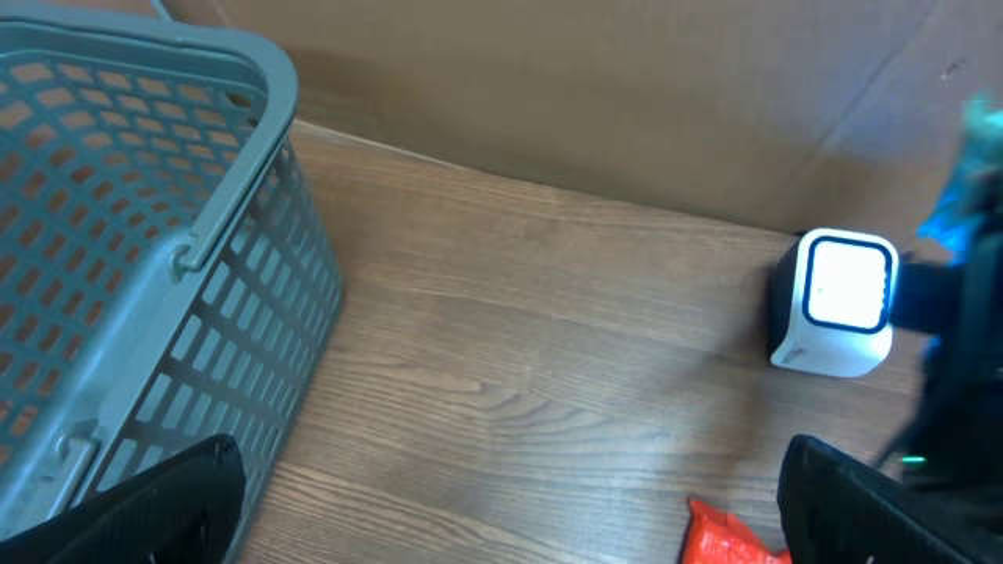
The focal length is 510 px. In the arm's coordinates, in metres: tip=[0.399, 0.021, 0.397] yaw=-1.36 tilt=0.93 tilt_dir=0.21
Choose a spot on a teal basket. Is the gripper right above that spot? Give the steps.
Teal basket: pixel (224, 253)
Going straight down, the gripper lands at: (504, 528)
Offset right in the image ≈ -0.172 m
Offset up in the image ≈ 0.144 m
Image right, in the arm's axes = (cos(yaw), sin(yaw)) = (cos(-1.36), sin(-1.36)) = (0.209, -0.978)
Image up, in the arm's axes = (-sin(yaw), cos(yaw)) = (0.978, 0.209)
Move = offset right × image right + offset up × image up = -0.172 × (0.209, -0.978) + 0.144 × (0.978, 0.209) = (0.105, 0.198) m
Target = tip + move = (0.399, 0.021) + (0.105, 0.198) = (0.504, 0.219) m
Length of the move = √(0.105² + 0.198²) = 0.224 m
Lined up (within 0.02 m)? 0.224 ≥ 0.02, so no
